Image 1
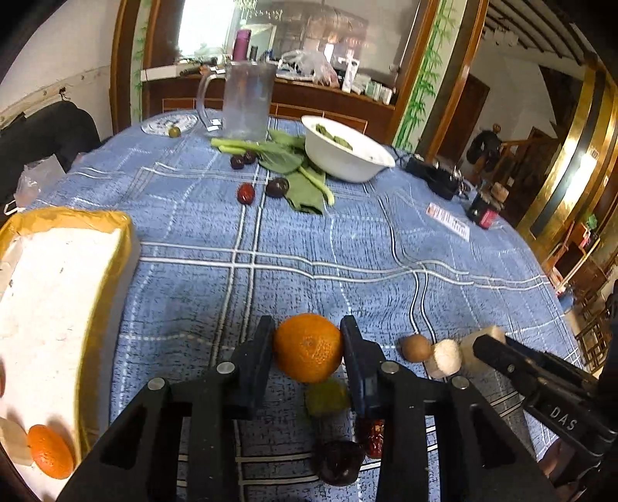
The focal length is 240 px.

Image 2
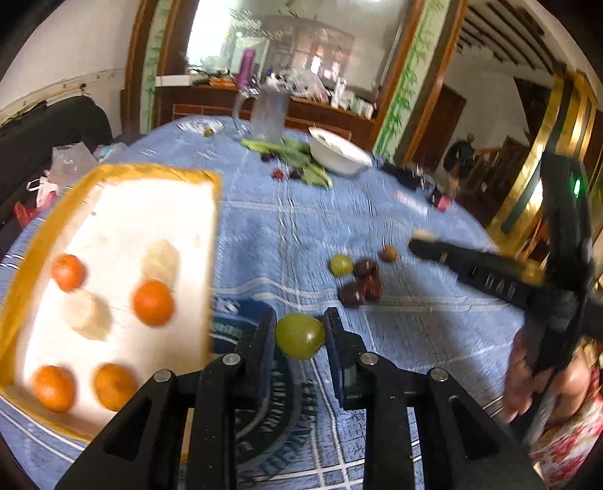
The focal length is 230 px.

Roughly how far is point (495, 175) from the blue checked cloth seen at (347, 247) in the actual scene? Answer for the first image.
3.565 meters
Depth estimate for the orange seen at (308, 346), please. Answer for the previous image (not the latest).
0.102 meters
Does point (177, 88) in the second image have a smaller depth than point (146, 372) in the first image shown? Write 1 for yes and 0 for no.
0
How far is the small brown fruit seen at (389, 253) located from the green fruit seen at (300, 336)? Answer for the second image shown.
0.203 meters
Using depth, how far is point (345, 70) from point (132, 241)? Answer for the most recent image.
1.440 meters
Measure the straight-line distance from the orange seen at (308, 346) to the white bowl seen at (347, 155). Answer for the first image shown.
0.248 meters
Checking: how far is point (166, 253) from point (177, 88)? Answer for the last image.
1.234 meters
